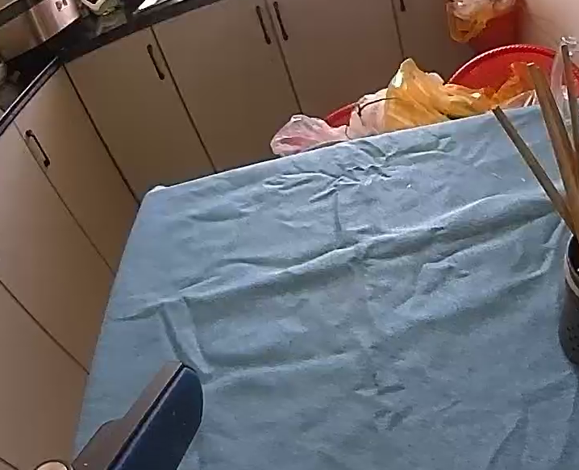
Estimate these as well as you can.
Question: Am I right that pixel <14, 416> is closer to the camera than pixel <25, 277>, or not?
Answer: yes

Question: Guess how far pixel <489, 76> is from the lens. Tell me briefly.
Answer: In camera coordinates, pixel <489, 76> has a depth of 95.1 cm.

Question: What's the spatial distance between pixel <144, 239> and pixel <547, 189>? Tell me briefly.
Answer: Between pixel <144, 239> and pixel <547, 189>, the distance is 49.8 cm.

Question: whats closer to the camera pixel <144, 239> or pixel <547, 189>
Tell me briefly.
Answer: Comparing pixel <144, 239> with pixel <547, 189>, the nearer to the camera is pixel <547, 189>.

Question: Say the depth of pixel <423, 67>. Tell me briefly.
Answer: The distance between the lens and pixel <423, 67> is 150.0 cm.

